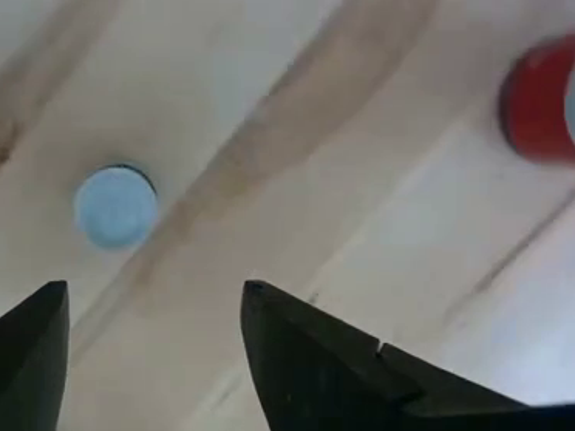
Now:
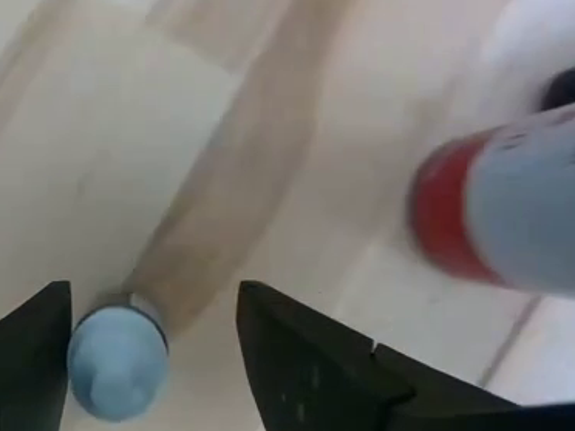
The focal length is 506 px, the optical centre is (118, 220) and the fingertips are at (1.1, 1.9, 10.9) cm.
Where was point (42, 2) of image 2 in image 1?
out of view
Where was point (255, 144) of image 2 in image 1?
[378, 19]
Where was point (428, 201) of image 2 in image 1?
[524, 89]
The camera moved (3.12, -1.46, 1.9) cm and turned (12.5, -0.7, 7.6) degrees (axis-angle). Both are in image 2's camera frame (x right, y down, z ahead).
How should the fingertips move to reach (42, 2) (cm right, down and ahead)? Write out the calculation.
Match in image 1: out of view, so can't triangulate
Depth by eye: about 12.1 cm
Right of the camera = (x - centre x) * depth / focal length = (42 - 118) * 12.1 / 506 = -1.8 cm
Down from the camera = (y - centre y) * depth / focal length = (2 - 220) * 12.1 / 506 = -5.2 cm
From the fingertips = (right, down, depth) - fingertips = (-1.8, -5.2, 12.1) - (1.1, 1.9, 10.9) = (-2.9, -7.1, 1.2) cm
Would closing now pinch that exact spot? no
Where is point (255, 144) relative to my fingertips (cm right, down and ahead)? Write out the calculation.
Match in image 1: (378, 19)
Lens distortion: small
With the camera's turn undone = (378, 19) rotated by (-12.5, 0.7, -7.6) degrees = (348, 107)
Shift in x = 348 - 255 = 93 px
Pixels from centre = 348 - 118 = 230 px
Depth = (focal length * move right - pixels from centre * move ahead) / shift = (506 * 3.12 - 230 * 1.9) / 93 = (1578.72 - 437) / 93 = 1141.72 / 93 = 12.3 cm
Right of the camera = (x - centre x) * depth / focal length = (255 - 118) * 12.3 / 506 = 3.3 cm
Down from the camera = (y - centre y) * depth / focal length = (144 - 220) * 12.3 / 506 = -1.8 cm
From the fingertips = (right, down, depth) - fingertips = (3.3, -1.8, 12.3) - (1.1, 1.9, 10.9) = (2.2, -3.7, 1.4) cm
Would closing now pinch that exact spot? no
